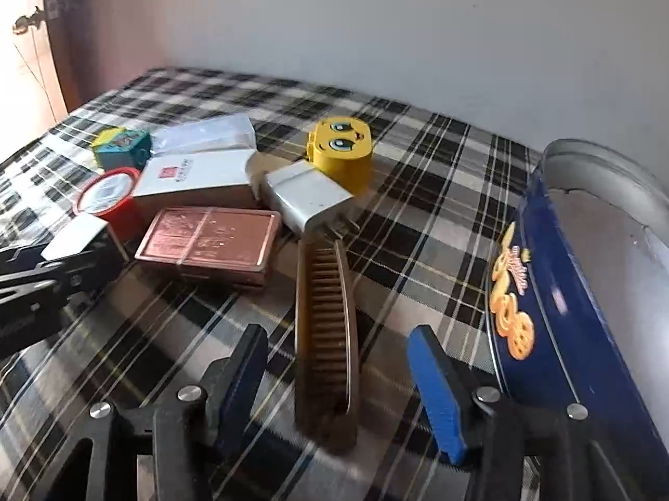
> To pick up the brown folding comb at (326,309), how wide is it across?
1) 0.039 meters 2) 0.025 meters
2
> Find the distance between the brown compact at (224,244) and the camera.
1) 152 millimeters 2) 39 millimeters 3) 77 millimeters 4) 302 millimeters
1
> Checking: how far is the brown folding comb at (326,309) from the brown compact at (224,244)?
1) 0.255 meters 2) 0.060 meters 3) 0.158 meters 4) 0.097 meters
2
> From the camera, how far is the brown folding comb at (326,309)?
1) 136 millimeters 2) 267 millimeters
1
